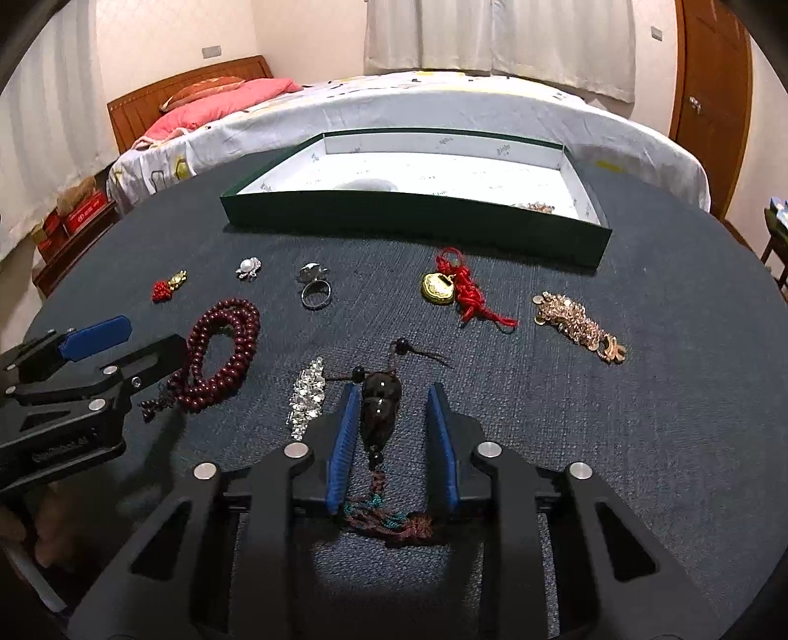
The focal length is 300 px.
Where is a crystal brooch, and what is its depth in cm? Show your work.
Pixel: (308, 394)
Endpoints: (291, 395), (324, 401)
Apparent size = √((324 - 291)² + (401 - 395)²) = 34 px
True size ≈ 1.5 cm
Distance from the camera = focal length × true size / apparent size = 300 × 1.5 / 34 = 13.2 cm
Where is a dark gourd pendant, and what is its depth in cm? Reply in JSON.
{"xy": [379, 409], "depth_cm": 11.7}
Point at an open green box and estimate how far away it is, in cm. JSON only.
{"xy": [414, 217], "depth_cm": 20.0}
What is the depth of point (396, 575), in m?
0.079
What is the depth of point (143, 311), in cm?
19.3
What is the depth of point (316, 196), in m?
0.210
